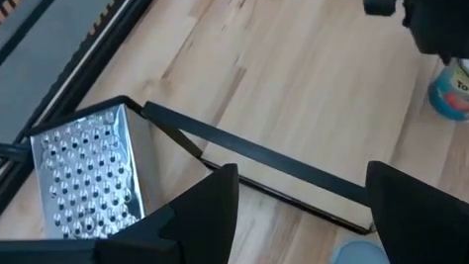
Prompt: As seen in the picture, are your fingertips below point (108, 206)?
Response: No.

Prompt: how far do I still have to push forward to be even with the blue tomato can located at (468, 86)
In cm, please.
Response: About 22.7 cm.

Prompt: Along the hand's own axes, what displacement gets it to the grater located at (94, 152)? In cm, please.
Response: 21.2 cm to the left, 10.2 cm down, 22.9 cm forward.

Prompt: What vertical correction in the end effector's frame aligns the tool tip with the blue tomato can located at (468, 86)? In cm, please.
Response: 2.4 cm down.

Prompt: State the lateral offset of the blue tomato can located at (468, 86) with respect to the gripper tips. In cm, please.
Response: 19.3 cm to the right.

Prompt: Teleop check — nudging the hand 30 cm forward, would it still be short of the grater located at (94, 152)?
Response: No.

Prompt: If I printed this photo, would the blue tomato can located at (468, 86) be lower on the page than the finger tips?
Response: No.

